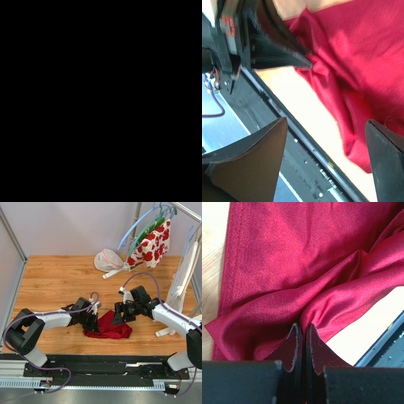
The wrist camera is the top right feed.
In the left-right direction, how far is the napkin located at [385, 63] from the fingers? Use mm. Something like 66 mm right.
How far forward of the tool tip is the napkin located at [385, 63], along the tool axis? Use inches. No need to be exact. 3 in ahead.
